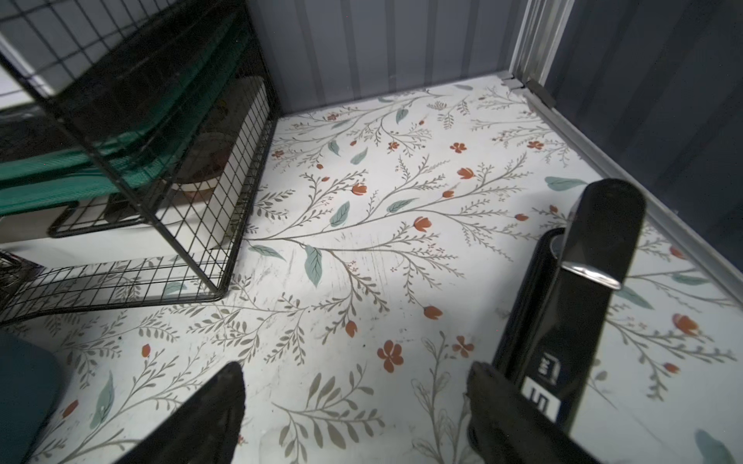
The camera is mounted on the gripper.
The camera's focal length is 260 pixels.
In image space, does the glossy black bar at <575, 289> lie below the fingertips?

No.

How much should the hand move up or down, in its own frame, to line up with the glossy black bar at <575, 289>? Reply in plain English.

Nudge it 0.2 centimeters up.

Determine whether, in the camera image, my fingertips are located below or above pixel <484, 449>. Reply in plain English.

The fingertips appear above pixel <484, 449> in the camera image.

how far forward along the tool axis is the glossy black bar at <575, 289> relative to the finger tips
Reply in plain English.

4.4 centimeters.

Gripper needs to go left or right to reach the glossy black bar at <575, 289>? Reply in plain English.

Right, no doubt.

